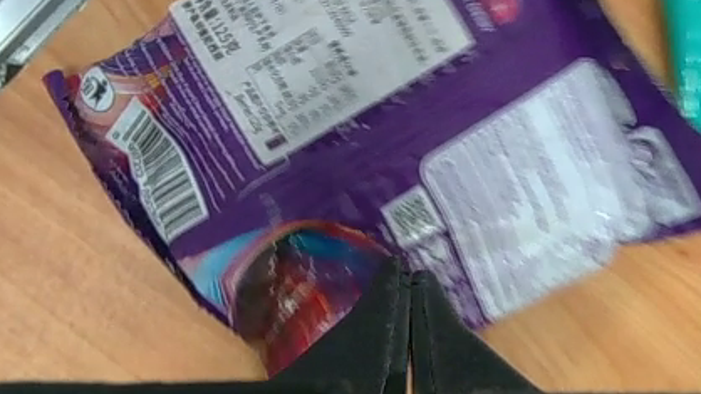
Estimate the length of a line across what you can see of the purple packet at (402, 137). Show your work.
Physical size ≈ 12.8 cm
Opposite edges: (184, 281), (601, 8)
Size in pixels = √((601 − 184)² + (281 − 8)²) = 498 px
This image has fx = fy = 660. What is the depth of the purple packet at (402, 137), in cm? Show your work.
Distance = focal length × physical size / size in pixels = 660 × 12.8 / 498 = 17.0 cm
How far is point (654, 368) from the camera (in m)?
0.236
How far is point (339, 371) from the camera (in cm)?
8.5
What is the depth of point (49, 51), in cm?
17.8
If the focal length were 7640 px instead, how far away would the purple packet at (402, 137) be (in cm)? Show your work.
Distance = focal length × physical size / size in pixels = 7640 × 12.8 / 498 = 196.4 cm
